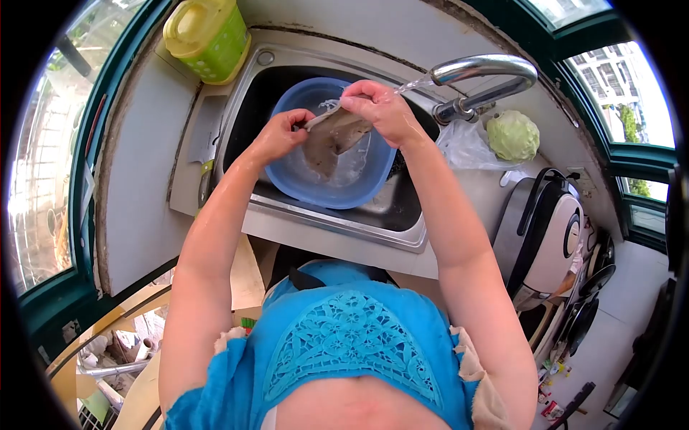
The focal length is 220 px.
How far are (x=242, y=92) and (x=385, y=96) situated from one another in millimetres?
333

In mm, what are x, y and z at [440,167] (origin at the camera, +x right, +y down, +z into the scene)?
(124, -70, 271)

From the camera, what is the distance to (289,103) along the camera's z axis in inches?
18.63

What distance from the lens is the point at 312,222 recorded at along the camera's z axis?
450 mm

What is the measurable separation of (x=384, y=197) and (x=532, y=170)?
1.701ft

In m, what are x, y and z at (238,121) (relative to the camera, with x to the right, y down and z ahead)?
(-0.240, -0.219, 0.412)

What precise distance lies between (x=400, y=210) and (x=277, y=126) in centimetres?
40.8

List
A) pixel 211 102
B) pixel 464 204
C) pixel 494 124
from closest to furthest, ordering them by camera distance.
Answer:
pixel 464 204, pixel 211 102, pixel 494 124

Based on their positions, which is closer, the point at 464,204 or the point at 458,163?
the point at 464,204

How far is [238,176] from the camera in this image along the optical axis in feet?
0.956

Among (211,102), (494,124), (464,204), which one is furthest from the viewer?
(494,124)

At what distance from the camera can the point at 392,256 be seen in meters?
0.489

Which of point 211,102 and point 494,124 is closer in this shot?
point 211,102

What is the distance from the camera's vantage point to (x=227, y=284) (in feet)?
0.966

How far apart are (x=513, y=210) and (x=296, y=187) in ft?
1.814

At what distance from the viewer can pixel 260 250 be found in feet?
3.535

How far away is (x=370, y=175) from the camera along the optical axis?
0.574 m

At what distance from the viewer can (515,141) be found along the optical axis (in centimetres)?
38.4

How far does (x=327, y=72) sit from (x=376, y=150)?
25.4cm

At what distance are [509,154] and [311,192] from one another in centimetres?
51.8

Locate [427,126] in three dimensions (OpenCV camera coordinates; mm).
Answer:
(204, -236, 496)

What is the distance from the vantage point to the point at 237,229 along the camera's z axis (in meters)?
0.315
